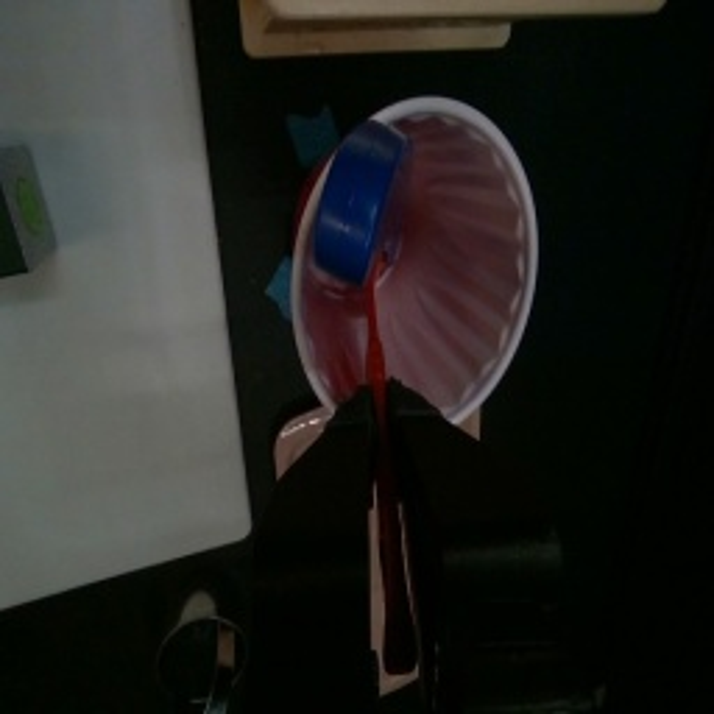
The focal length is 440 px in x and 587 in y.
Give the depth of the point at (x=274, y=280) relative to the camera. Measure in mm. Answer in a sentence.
The point at (x=274, y=280) has a depth from the camera of 270 mm.
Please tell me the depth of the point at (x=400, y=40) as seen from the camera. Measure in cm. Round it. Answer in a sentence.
Relative to the camera, the point at (x=400, y=40) sits at a depth of 24 cm.
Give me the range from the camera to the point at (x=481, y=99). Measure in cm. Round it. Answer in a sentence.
Along the camera's viewing axis, the point at (x=481, y=99) is 28 cm out.
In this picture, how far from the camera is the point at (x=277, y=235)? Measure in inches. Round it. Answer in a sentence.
The z-distance from the camera to the point at (x=277, y=235) is 10 in.
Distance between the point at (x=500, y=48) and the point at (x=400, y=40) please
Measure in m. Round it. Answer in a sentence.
The actual distance between the point at (x=500, y=48) and the point at (x=400, y=40) is close to 0.08 m.
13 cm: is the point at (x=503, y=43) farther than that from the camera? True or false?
true
